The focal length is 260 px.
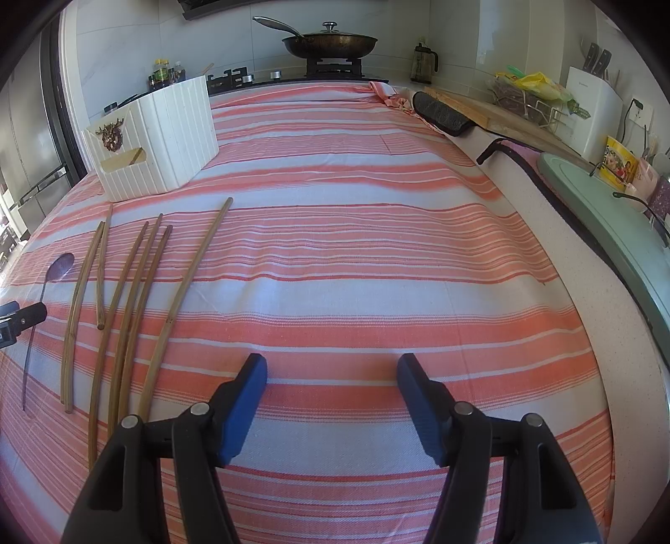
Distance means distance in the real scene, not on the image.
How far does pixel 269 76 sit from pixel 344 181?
71.7cm

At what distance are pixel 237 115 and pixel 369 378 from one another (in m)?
0.598

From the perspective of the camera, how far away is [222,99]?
495mm

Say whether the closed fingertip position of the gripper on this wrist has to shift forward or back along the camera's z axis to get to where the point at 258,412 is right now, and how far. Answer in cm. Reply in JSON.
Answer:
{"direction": "back", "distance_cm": 2.3}

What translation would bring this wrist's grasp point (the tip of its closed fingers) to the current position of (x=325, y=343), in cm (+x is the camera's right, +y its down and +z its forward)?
(-0.4, -0.9, 0.0)

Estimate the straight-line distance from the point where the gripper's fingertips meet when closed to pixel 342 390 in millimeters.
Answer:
19

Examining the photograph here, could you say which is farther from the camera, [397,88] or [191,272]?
[397,88]

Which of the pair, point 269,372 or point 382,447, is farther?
point 269,372

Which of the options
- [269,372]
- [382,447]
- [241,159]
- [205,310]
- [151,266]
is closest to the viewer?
[382,447]

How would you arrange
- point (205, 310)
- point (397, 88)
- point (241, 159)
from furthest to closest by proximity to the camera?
point (397, 88), point (241, 159), point (205, 310)

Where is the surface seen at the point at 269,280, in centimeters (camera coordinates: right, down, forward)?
(-3.7, -0.5, 15.6)

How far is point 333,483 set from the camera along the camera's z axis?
8.6 cm

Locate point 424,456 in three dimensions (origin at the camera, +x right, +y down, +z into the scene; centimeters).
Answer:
(4.2, 7.4, 9.1)

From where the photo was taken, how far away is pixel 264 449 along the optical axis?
0.095 meters

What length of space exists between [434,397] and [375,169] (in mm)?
233

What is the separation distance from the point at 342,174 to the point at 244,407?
0.747ft

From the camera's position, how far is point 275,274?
0.159 m

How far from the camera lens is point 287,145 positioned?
29.8 centimetres

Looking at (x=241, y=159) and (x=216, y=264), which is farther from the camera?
(x=241, y=159)

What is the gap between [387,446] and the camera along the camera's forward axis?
3.77 inches

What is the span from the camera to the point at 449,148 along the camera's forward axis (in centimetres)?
30.1

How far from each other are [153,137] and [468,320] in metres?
0.327

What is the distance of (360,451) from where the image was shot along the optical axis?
3.73 inches

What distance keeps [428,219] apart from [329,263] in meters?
0.094

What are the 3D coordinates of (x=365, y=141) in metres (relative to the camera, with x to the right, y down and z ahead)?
(0.047, -0.198, 0.301)

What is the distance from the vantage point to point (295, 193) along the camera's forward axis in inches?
8.62

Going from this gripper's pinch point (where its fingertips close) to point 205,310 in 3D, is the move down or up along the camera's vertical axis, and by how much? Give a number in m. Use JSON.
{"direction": "up", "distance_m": 0.024}
